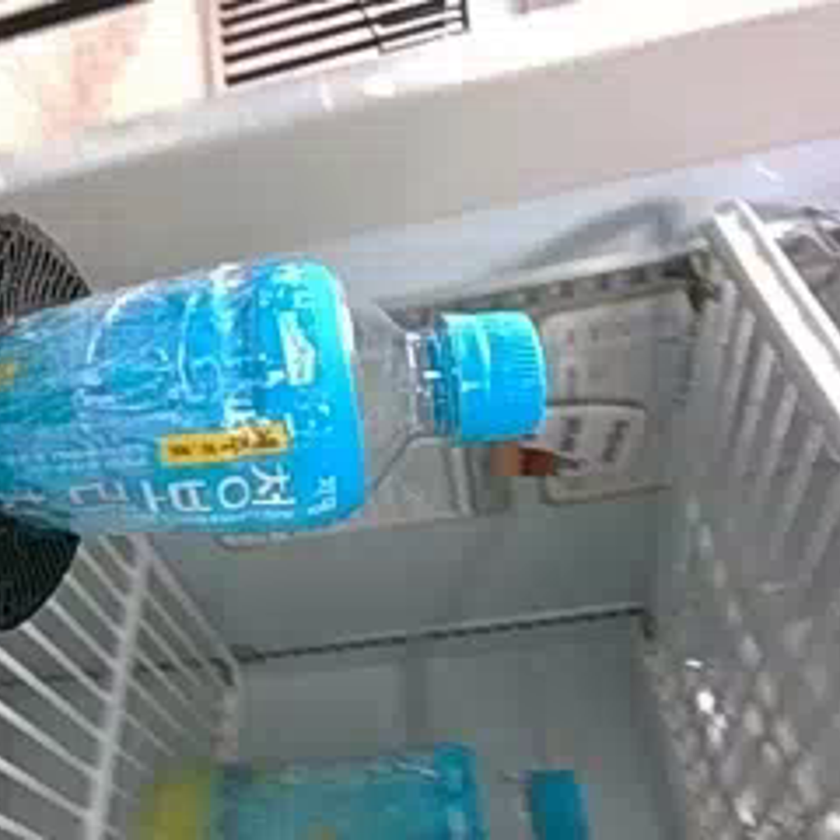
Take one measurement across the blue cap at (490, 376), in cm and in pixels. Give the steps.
Actual size ≈ 1.5 cm
Edge pixels: (454, 380), (545, 372)
Size in the image = √((545 − 454)² + (380 − 372)²) = 91 px
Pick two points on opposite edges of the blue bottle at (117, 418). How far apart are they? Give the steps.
Actual size ≈ 4.0 cm
Edge pixels: (117, 292), (117, 530)
Size in the image = 530 − 292 = 238 px
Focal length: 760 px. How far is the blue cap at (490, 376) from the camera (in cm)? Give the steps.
Depth = focal length × actual size / size in the image = 760 × 1.5 / 91 = 12.5 cm
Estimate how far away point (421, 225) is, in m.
0.281
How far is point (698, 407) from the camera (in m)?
0.322
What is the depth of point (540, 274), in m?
0.294
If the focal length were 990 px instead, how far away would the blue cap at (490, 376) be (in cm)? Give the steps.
Depth = focal length × actual size / size in the image = 990 × 1.5 / 91 = 16.3 cm
